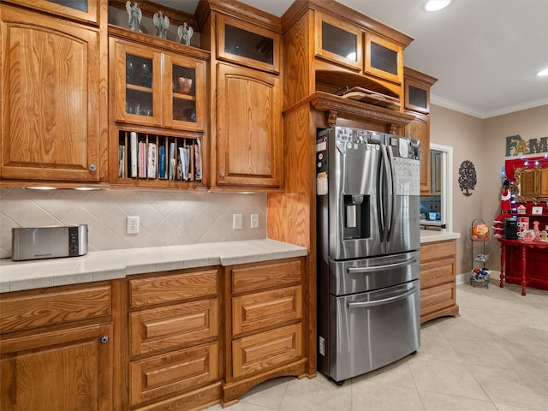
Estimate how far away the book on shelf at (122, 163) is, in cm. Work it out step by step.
Opposite edges: (122, 145), (122, 178)
Actual size ~ 21.2 cm
Size in the image = 178 - 145 = 33 px
Focal length ~ 280 px
Depth = focal length * actual size / size in the image = 280 * 21.2 / 33 = 179.9 cm
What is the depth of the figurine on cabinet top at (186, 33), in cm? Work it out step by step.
Opposite edges: (185, 22), (185, 45)
Actual size ~ 16.6 cm
Size in the image = 45 - 22 = 23 px
Depth = focal length * actual size / size in the image = 280 * 16.6 / 23 = 202.1 cm
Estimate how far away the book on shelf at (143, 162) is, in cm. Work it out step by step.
Opposite edges: (142, 141), (142, 178)
Actual size ~ 24.1 cm
Size in the image = 178 - 141 = 37 px
Depth = focal length * actual size / size in the image = 280 * 24.1 / 37 = 182.4 cm
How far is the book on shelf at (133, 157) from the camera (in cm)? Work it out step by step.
Opposite edges: (133, 131), (134, 177)
Actual size ~ 29.7 cm
Size in the image = sqrt((134 - 133)**2 + (177 - 131)**2) = 46 px
Depth = focal length * actual size / size in the image = 280 * 29.7 / 46 = 180.8 cm
